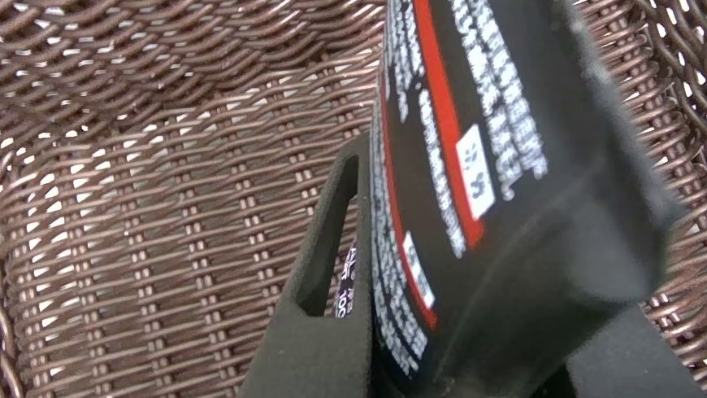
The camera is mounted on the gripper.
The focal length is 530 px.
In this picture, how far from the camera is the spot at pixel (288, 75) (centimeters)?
Approximately 24.6 centimeters
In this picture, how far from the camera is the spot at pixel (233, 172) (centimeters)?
Approximately 24.1 centimeters
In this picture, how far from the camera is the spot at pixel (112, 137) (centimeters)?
Approximately 25.3 centimeters
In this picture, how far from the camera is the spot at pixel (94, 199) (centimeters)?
Approximately 24.9 centimeters
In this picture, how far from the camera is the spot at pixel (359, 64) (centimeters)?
Approximately 24.2 centimeters
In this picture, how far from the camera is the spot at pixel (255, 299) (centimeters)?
Approximately 22.5 centimeters
